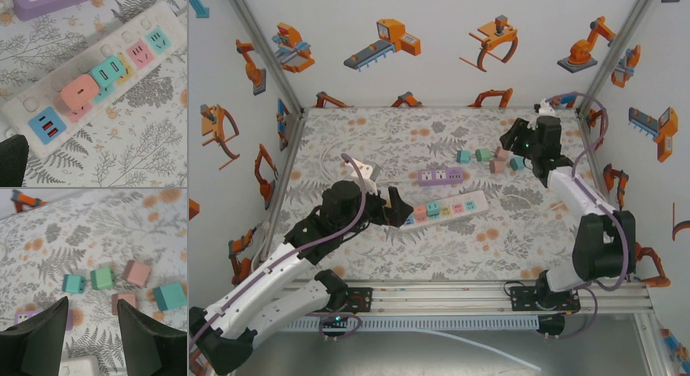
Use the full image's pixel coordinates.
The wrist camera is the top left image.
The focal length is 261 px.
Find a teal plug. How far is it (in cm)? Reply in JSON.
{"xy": [107, 71], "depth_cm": 29.7}
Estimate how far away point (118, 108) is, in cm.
37.9
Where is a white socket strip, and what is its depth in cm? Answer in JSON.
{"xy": [163, 15], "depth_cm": 40.4}
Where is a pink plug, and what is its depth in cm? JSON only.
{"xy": [79, 91], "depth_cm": 28.4}
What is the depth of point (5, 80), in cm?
32.6
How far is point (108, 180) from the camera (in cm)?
35.3
